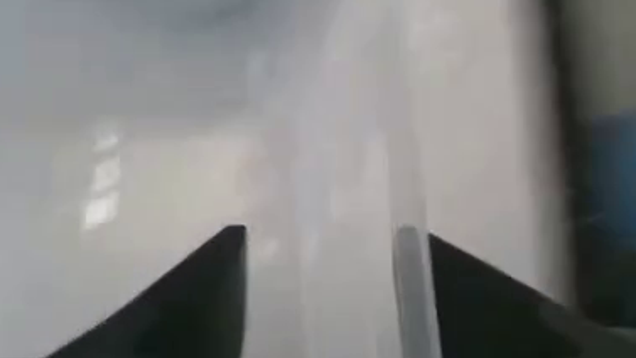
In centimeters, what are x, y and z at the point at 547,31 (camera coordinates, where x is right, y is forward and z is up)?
(8.3, 20.4, 5.4)

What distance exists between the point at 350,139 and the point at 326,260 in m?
0.041

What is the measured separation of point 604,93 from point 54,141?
0.625ft

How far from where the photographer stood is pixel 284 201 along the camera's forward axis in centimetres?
17.6

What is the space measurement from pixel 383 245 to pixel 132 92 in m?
0.096

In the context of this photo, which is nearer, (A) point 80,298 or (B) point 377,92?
(A) point 80,298

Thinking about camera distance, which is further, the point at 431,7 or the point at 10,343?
the point at 431,7

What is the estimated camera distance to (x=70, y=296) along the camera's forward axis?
0.160m

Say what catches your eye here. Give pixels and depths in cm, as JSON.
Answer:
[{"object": "loose translucent basket", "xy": [66, 149], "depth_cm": 16.9}]

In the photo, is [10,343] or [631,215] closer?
[10,343]

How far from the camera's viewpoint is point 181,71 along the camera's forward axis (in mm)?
180

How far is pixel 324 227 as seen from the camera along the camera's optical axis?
176mm

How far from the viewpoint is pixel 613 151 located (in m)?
0.196

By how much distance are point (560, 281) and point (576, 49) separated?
84mm

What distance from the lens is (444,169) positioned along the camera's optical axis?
0.611ft

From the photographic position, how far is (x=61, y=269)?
0.530 ft

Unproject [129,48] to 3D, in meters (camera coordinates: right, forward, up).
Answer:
(-0.065, 0.179, 0.044)

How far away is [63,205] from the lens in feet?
0.542
